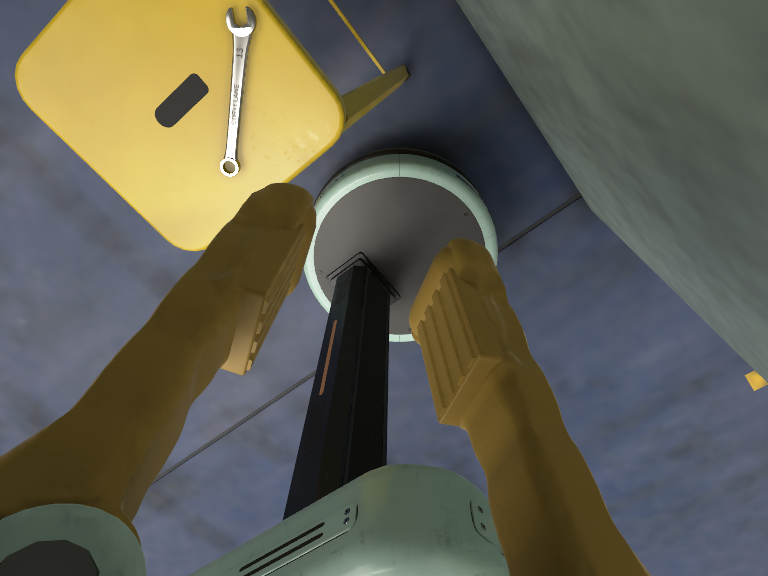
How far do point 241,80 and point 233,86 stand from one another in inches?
0.43

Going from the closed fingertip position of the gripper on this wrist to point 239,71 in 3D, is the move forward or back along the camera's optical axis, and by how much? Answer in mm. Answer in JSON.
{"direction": "forward", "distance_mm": 413}

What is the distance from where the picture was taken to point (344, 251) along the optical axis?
113.2 centimetres

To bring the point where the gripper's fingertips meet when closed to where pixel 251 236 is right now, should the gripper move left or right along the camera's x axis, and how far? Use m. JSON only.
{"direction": "left", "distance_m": 0.023}

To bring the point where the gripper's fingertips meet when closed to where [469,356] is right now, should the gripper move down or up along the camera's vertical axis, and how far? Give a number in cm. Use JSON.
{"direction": "down", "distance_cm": 2.0}

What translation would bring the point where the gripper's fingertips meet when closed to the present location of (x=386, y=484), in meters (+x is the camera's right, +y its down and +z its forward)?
(0.006, 0.134, 0.210)

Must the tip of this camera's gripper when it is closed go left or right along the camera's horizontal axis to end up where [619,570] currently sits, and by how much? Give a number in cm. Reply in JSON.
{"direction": "right", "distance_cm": 3.8}

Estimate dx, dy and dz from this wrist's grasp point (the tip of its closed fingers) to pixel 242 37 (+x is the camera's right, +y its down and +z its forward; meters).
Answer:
(-0.138, -0.246, 0.399)

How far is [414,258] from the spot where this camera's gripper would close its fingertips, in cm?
100.5

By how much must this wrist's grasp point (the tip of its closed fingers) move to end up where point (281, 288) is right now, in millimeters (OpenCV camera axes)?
(-17, 6, -25)

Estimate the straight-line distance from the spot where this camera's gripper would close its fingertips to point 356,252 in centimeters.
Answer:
100.1

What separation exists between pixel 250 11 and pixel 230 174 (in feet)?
0.548

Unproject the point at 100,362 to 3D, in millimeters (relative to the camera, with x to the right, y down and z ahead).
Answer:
(-813, 214, 1521)

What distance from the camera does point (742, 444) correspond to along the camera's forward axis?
161.5cm

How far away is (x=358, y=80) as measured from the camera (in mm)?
1165

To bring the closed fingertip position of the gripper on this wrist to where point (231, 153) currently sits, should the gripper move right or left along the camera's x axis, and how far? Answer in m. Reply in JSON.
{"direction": "left", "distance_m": 0.164}

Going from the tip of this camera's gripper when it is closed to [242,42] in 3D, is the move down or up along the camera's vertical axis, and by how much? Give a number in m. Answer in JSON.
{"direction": "up", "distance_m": 0.242}

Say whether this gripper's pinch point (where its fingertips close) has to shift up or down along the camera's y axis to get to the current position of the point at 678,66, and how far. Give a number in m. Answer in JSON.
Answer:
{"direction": "up", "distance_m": 0.127}

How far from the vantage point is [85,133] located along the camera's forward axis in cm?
58.6
